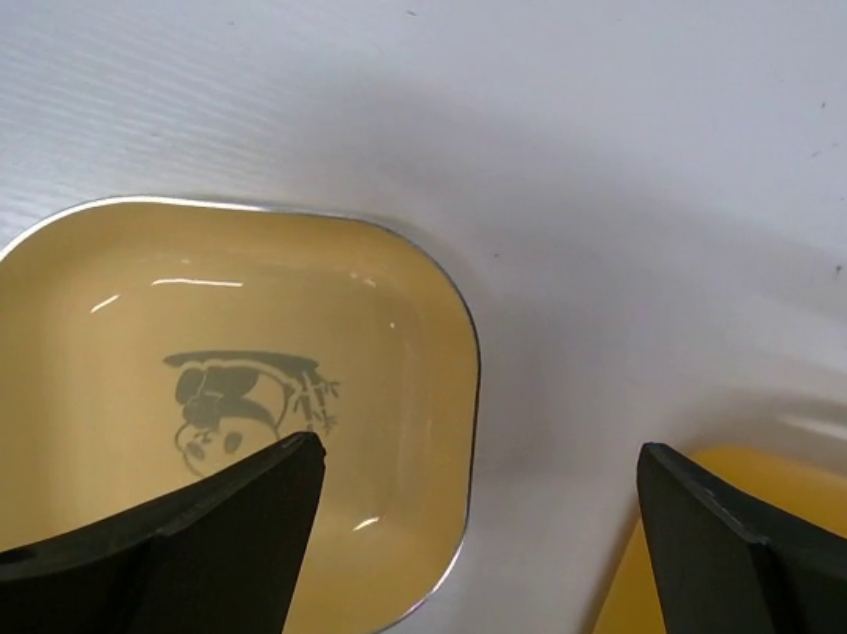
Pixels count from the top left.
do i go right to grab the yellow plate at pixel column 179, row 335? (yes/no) no
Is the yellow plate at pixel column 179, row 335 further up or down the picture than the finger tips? up
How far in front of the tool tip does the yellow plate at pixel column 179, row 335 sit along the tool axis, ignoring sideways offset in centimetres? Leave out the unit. 5.9
